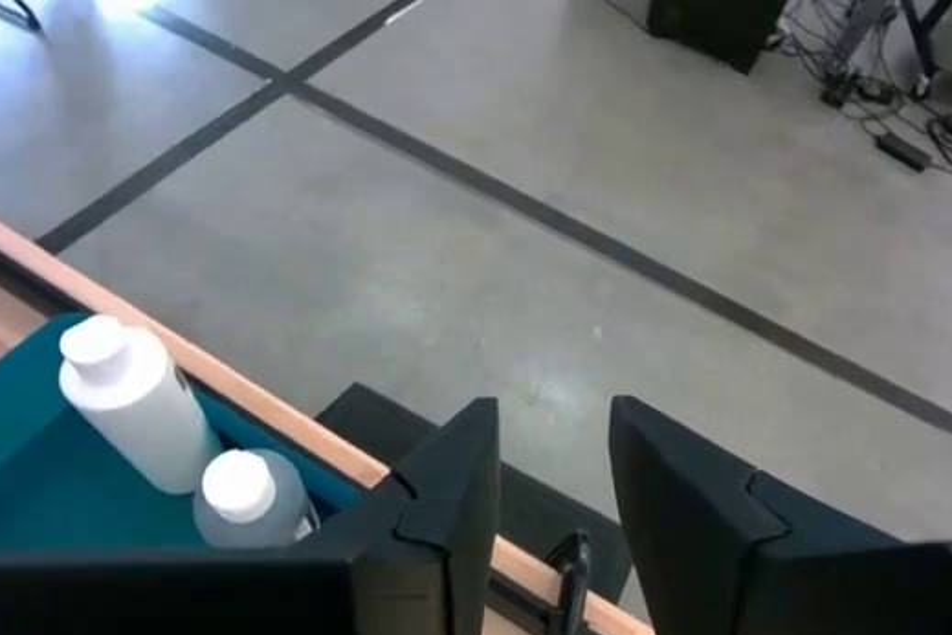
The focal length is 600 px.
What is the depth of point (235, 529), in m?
0.268
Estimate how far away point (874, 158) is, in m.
2.116
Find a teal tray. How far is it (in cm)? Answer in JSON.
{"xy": [33, 489], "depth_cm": 39.5}
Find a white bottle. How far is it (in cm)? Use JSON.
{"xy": [120, 378], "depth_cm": 29.6}
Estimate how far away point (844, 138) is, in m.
2.153
